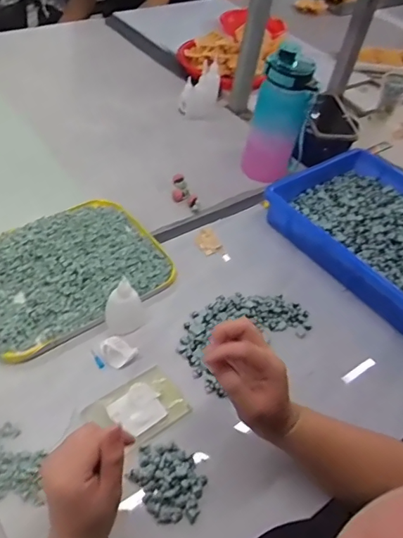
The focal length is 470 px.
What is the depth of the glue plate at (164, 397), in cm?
53.4
